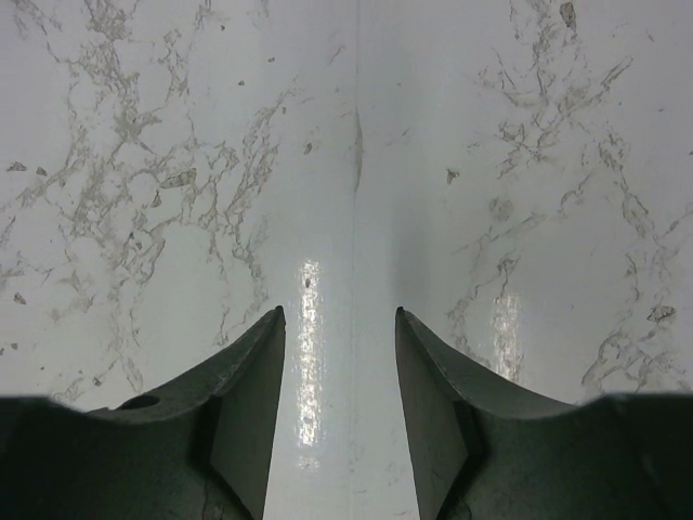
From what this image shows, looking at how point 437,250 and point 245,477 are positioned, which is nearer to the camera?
point 245,477

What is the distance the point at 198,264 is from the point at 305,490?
0.15 meters

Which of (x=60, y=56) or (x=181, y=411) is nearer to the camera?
(x=181, y=411)

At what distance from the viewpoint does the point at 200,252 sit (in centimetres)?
26.4

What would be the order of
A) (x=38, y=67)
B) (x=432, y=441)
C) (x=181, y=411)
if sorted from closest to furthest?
(x=181, y=411) → (x=432, y=441) → (x=38, y=67)

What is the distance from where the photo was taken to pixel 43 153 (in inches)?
11.28

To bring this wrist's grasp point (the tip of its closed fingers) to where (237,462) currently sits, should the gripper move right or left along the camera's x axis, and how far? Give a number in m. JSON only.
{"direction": "left", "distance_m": 0.019}

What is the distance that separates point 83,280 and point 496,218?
266 millimetres

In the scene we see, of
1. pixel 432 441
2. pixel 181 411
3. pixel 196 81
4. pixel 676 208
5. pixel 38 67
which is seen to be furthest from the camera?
pixel 38 67

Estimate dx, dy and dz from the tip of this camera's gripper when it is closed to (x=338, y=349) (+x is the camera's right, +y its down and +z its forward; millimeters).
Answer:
(-2, 31, 99)

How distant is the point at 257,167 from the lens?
0.26m

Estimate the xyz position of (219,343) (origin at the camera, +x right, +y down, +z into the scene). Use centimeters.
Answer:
(-7.8, 5.2, 26.3)

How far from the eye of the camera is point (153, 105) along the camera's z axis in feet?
0.88

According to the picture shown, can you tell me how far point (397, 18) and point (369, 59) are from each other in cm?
2.7

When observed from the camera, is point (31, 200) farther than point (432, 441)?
Yes

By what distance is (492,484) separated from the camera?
0.195 feet

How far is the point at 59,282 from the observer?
28.6 cm

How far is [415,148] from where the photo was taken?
23.6cm

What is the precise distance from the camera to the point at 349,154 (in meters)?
0.24

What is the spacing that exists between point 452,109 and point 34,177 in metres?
0.28

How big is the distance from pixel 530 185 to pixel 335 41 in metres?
0.14

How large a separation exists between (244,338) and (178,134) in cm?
19.7

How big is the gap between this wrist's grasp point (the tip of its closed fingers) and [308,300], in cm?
10.4

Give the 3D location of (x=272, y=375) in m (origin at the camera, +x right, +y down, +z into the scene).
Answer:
(-0.021, 0.033, 0.122)

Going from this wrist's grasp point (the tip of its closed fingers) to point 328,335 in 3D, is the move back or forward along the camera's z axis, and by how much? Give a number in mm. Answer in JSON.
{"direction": "forward", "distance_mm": 100}

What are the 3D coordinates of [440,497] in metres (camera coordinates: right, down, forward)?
(0.019, 0.046, 0.082)

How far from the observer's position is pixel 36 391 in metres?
0.29
